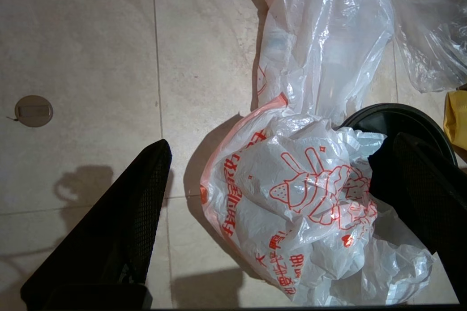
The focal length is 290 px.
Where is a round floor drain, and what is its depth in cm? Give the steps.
Position in the image: (34, 111)
Edges: (31, 127), (36, 95)
Apparent span = √((36 - 31)² + (127 - 95)²) = 32 px
Real span ≈ 5.9 cm
Depth = focal length · real span / apparent span = 290 · 5.9 / 32 = 53.5 cm
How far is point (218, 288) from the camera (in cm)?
62.1
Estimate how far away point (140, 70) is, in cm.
58.7
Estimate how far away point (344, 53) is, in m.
0.609
